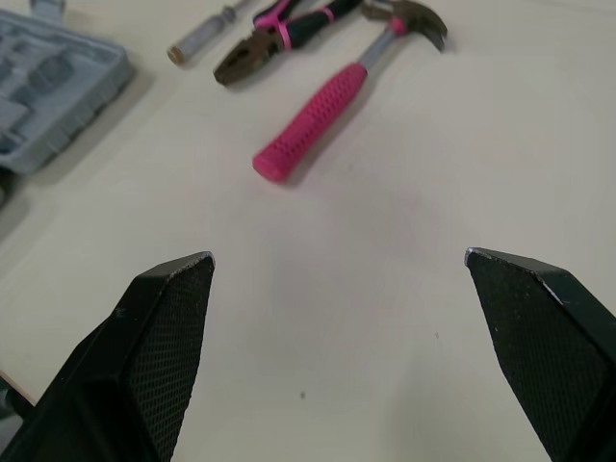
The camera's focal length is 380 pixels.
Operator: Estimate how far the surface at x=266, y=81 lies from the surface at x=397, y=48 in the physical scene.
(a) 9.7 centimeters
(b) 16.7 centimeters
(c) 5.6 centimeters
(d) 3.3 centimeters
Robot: a
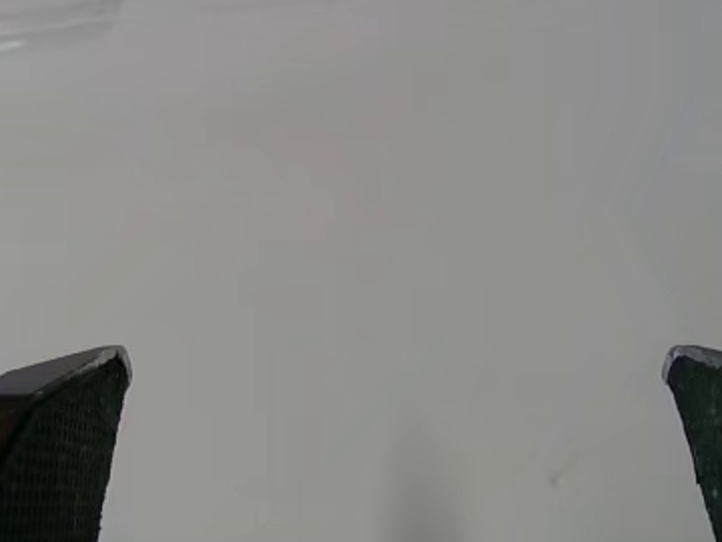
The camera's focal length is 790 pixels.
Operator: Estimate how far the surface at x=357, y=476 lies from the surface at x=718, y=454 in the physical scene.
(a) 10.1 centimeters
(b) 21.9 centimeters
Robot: a
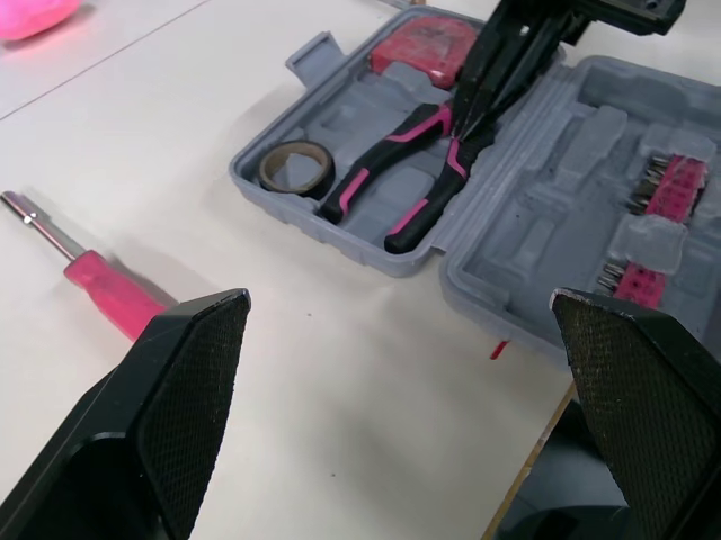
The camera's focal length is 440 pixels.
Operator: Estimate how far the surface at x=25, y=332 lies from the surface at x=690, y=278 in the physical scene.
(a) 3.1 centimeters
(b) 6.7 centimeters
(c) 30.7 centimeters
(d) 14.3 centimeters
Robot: c
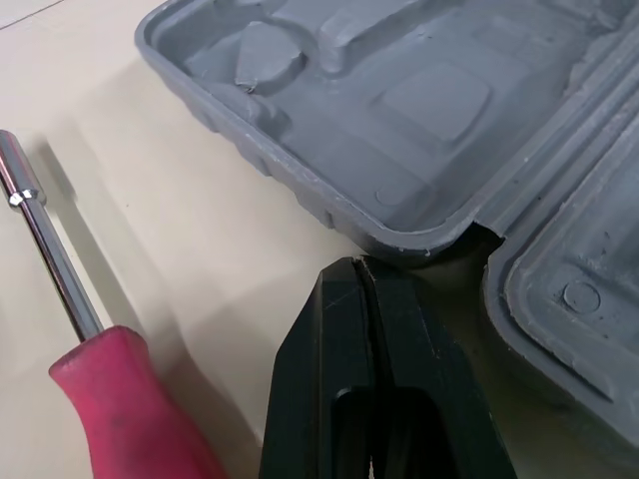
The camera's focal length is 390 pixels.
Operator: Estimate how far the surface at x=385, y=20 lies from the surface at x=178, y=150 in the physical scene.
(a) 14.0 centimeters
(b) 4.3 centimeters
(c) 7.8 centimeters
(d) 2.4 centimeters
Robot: c
